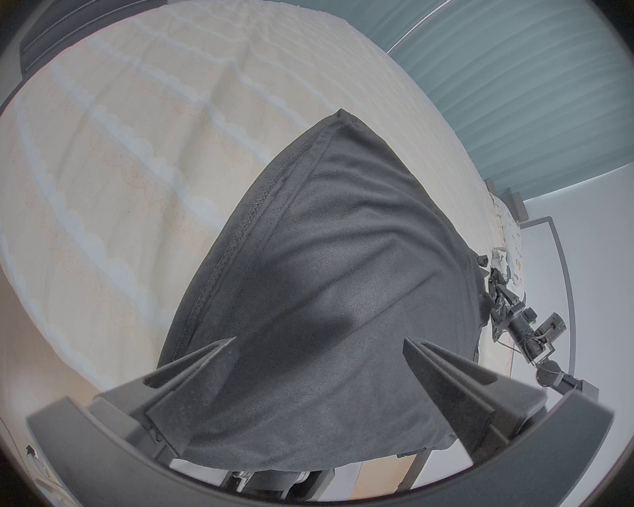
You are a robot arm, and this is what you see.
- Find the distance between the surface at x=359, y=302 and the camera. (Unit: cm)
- Approximately 16.8 cm.
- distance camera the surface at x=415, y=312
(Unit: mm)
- It's roughly 211 mm from the lens.
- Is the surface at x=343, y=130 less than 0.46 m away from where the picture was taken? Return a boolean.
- True
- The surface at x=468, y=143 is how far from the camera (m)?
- Approximately 1.044 m.
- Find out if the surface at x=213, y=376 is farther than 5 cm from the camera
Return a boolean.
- True
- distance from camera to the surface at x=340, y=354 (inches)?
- 5.8 in from the camera.
